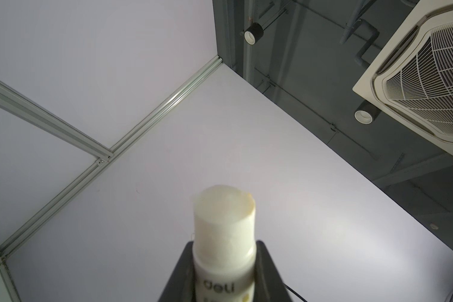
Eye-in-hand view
<question>Does the ceiling vent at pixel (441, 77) lie farther from the camera than the small translucent white cap at pixel (216, 251), or closer to it?
A) farther
B) closer</question>
<answer>A)</answer>
<question>In the photo, is the small translucent white cap at pixel (216, 251) further right or further left than the ceiling vent?
A) left
B) right</question>
<answer>A)</answer>
<question>Is the small translucent white cap at pixel (216, 251) narrower than a width of 2 inches?
A) Yes
B) No</question>
<answer>A)</answer>
